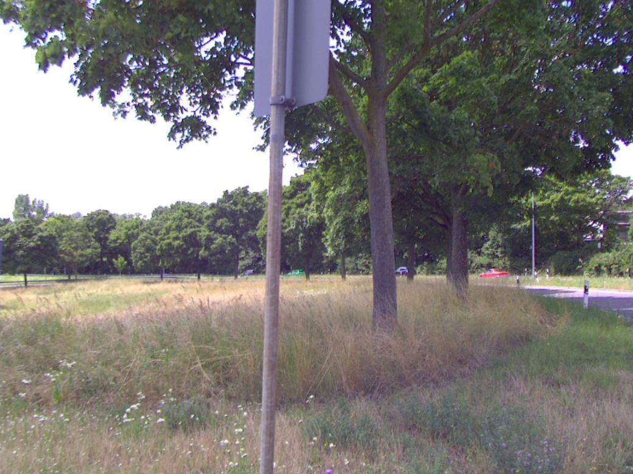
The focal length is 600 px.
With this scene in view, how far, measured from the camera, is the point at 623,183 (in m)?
62.9

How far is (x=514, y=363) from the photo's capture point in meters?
8.04

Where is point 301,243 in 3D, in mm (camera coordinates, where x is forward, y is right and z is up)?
(69322, -1862, -707)

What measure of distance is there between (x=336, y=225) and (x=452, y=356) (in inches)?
837

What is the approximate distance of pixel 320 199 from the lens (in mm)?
33958

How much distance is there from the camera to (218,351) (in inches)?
256

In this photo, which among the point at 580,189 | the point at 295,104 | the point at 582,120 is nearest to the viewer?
the point at 295,104

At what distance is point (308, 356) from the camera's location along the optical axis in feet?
22.9

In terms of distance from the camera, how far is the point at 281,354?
6559 millimetres

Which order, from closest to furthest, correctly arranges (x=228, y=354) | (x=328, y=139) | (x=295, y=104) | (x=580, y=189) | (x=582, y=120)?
(x=295, y=104) → (x=228, y=354) → (x=328, y=139) → (x=582, y=120) → (x=580, y=189)

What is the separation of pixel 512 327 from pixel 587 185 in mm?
58520

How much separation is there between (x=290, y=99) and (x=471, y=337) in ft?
24.2

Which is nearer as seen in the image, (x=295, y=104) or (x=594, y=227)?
(x=295, y=104)

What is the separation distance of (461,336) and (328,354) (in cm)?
303

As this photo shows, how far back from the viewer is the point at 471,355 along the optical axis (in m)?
8.48

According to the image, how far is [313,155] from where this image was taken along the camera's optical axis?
13.8 meters

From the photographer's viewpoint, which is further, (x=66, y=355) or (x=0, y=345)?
(x=0, y=345)

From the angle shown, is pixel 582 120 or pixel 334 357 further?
pixel 582 120

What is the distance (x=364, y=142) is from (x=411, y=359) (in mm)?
3645

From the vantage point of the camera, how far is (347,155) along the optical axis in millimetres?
14198

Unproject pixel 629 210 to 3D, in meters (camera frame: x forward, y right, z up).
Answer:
(60.84, 30.58, 2.42)

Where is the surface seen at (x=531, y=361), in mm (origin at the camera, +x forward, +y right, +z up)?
(8532, 3005, -1692)

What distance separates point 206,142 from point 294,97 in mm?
11080
